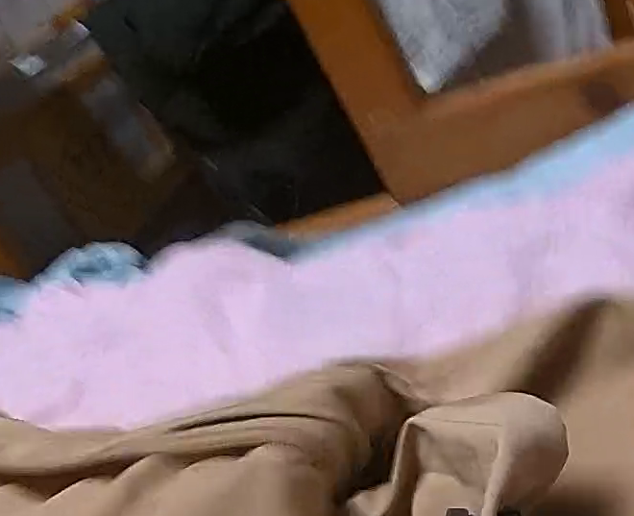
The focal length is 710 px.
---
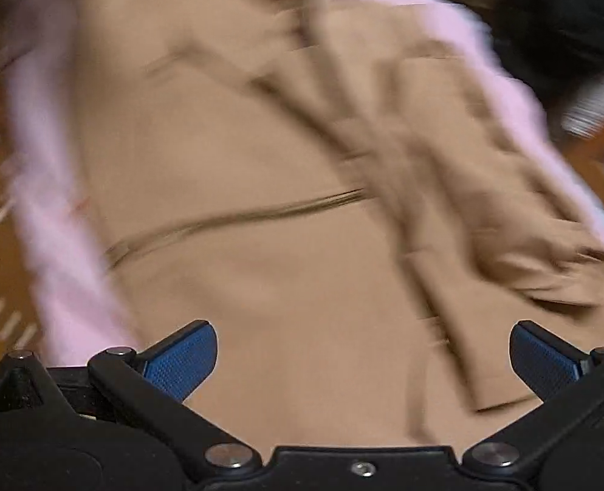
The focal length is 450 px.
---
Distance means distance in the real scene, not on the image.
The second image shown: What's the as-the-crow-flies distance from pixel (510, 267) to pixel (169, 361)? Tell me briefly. 32.4 cm
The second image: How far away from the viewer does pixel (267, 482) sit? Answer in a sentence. The camera is 5.6 cm from pixel (267, 482).
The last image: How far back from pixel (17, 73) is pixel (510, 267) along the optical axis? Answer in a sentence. It's 11.7 cm deeper.
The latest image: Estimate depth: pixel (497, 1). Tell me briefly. Maybe 107.6 cm.
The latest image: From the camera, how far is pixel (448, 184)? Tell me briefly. Maybe 38.1 cm.
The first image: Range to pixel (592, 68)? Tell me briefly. Looks like 41.3 cm.
